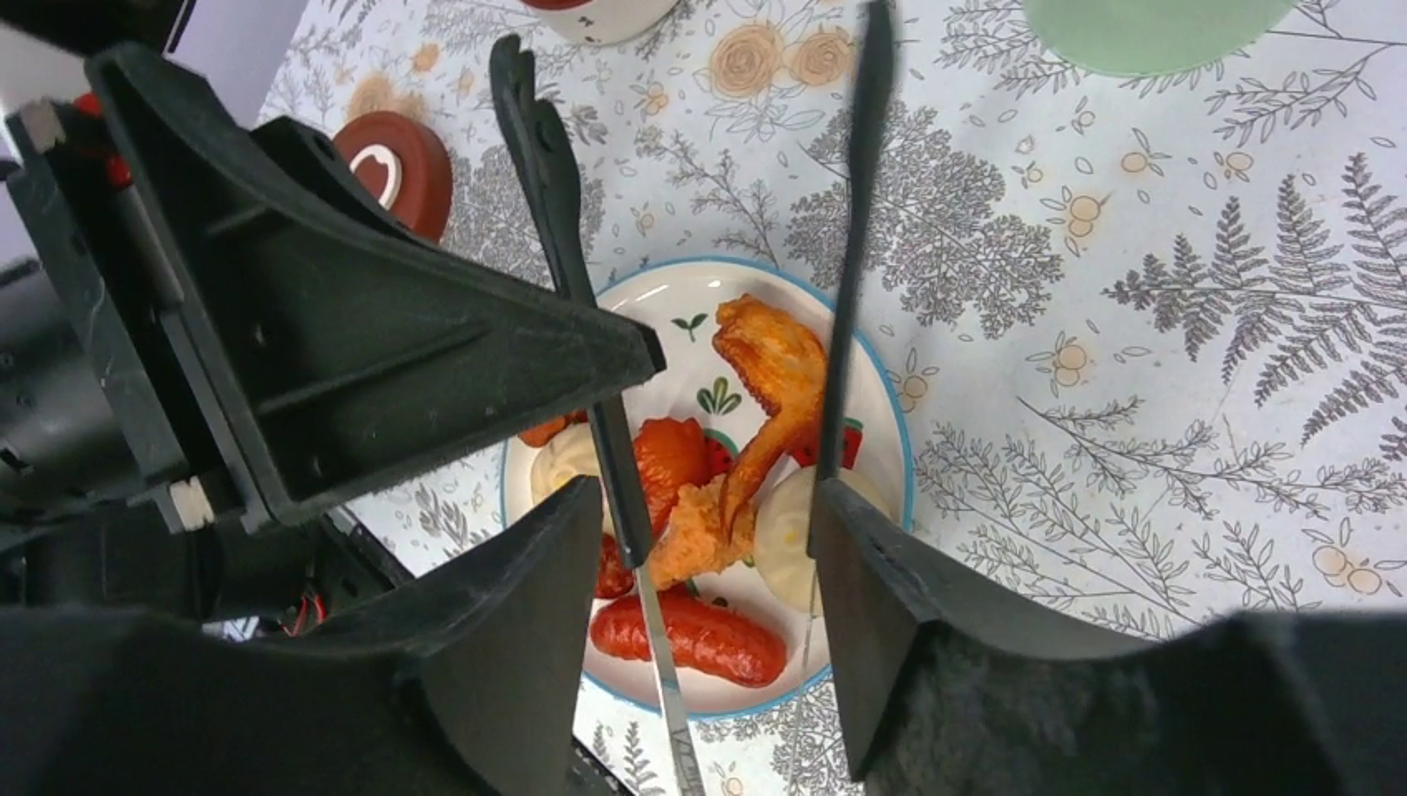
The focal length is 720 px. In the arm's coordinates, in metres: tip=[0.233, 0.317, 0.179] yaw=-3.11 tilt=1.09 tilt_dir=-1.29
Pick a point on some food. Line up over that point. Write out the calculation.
Food: pixel (725, 645)
Spot straight below the gripper: (890, 507)
Error right in the picture ≈ -0.062 m
Error up in the picture ≈ -0.055 m
Picture right, in the arm's axes = (cos(yaw), sin(yaw)) = (cos(-3.11), sin(-3.11)) = (-1.000, -0.032)
Picture up, in the arm's axes = (-sin(yaw), cos(yaw)) = (0.032, -1.000)
Move = error right × picture right + error up × picture up = -0.062 × (-1.000, -0.032) + (-0.055) × (0.032, -1.000) = (0.060, 0.057) m
Goal = tip + move = (0.233, 0.317) + (0.060, 0.057) = (0.293, 0.374) m
Length of the move = √(0.060² + 0.057²) = 0.083 m
Lined up already (within 0.02 m)? 0.083 ≥ 0.02, so no
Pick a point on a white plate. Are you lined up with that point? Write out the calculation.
White plate: pixel (676, 291)
Spot straight below the gripper: (890, 507)
Error right in the picture ≈ -0.094 m
Error up in the picture ≈ 0.103 m
Picture right, in the arm's axes = (cos(yaw), sin(yaw)) = (cos(-3.11), sin(-3.11)) = (-1.000, -0.032)
Picture up, in the arm's axes = (-sin(yaw), cos(yaw)) = (0.032, -1.000)
Move = error right × picture right + error up × picture up = -0.094 × (-1.000, -0.032) + 0.103 × (0.032, -1.000) = (0.097, -0.100) m
Goal = tip + move = (0.233, 0.317) + (0.097, -0.100) = (0.330, 0.217) m
Length of the move = √(0.097² + (-0.100)²) = 0.139 m
Lined up (within 0.02 m)? 0.139 ≥ 0.02, so no
